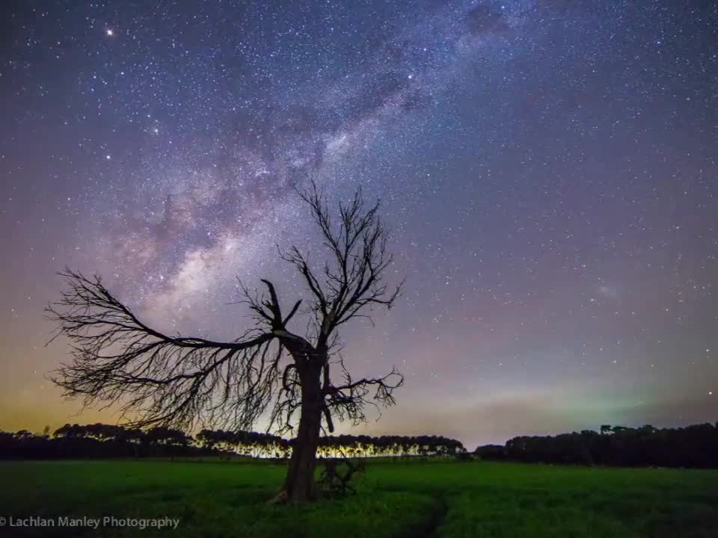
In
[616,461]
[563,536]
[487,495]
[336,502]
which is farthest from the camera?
[616,461]

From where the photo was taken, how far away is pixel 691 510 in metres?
12.9

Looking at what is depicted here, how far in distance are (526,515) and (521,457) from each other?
28.5 meters

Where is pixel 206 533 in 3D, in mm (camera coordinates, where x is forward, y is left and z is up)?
(10036, 3150, -5479)

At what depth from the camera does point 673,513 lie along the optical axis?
12.5 metres

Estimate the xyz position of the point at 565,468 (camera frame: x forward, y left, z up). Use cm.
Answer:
(3111, -1385, -1336)

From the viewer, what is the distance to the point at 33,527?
10.1m

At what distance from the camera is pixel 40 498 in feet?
45.2

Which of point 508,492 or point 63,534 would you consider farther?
point 508,492

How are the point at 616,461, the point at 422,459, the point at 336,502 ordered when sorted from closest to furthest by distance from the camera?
the point at 336,502 → the point at 616,461 → the point at 422,459

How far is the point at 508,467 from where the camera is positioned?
34.2 metres

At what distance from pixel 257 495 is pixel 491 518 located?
23.3 ft

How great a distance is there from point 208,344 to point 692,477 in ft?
77.8

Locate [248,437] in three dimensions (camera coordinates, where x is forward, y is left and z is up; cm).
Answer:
(1332, 302, -466)

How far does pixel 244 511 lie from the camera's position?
1182cm

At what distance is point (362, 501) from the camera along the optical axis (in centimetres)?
1344

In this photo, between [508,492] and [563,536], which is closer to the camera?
[563,536]

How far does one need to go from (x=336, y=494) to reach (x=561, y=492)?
801 centimetres

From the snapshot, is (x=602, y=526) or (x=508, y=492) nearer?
(x=602, y=526)

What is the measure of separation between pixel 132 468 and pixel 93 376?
2191cm

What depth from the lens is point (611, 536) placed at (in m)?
9.77

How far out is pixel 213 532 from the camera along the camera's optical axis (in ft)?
33.1

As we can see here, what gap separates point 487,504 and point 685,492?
827 centimetres
